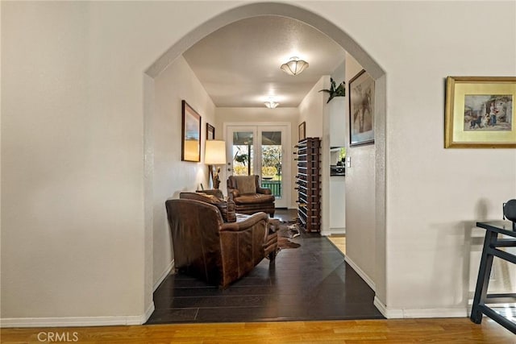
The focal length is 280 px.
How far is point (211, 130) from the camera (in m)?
6.074
